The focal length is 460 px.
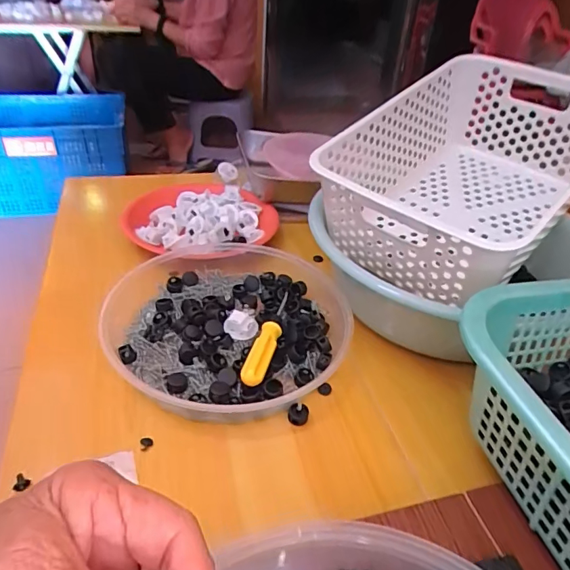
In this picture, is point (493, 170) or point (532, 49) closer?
point (493, 170)

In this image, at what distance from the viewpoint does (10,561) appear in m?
0.141

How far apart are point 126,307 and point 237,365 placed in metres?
0.176

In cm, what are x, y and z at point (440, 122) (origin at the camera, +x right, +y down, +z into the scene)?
(20.3, -21.2, 59.8)

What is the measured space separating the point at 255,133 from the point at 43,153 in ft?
3.335

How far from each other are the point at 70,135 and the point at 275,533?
159.5 cm

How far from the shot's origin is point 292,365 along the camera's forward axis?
0.424 m

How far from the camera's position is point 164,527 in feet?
0.534

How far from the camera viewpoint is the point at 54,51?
165.3cm

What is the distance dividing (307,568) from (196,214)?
456 mm

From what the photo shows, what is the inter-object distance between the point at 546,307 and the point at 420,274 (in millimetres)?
113

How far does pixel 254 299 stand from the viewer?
49.8cm

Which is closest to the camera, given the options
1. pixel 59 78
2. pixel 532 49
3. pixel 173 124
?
pixel 59 78

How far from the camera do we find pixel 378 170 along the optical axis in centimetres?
53.5

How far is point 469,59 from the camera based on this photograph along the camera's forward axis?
1.824 ft

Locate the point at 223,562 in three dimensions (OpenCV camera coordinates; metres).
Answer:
(-0.030, 0.135, 0.223)

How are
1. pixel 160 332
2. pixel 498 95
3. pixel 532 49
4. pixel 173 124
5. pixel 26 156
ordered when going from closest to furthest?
pixel 160 332 < pixel 498 95 < pixel 26 156 < pixel 173 124 < pixel 532 49

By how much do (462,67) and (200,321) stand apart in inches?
17.30

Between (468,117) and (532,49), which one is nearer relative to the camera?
(468,117)

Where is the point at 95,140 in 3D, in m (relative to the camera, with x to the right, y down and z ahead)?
(-0.624, -0.475, 1.507)

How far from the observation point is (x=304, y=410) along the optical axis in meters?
0.384

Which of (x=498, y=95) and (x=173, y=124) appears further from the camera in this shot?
(x=173, y=124)

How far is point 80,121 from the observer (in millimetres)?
1650
